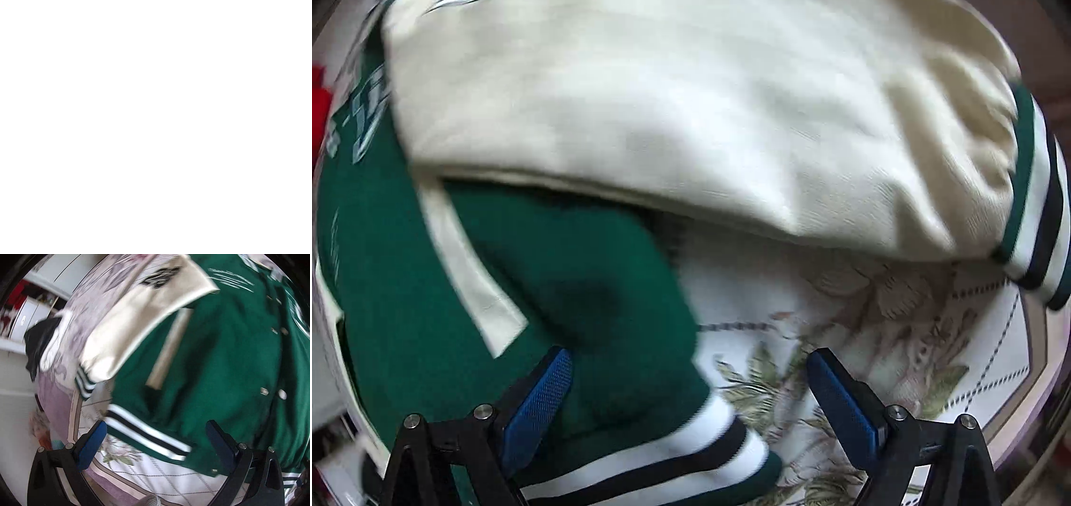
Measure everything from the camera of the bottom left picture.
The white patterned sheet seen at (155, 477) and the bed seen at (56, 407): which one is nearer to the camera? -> the white patterned sheet
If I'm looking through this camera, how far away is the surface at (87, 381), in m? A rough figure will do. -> 0.24 m
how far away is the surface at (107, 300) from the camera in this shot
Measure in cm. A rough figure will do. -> 27 cm
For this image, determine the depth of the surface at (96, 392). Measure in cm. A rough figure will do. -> 25 cm
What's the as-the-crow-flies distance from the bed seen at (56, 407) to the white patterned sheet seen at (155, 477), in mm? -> 383 mm
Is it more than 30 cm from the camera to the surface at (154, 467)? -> no
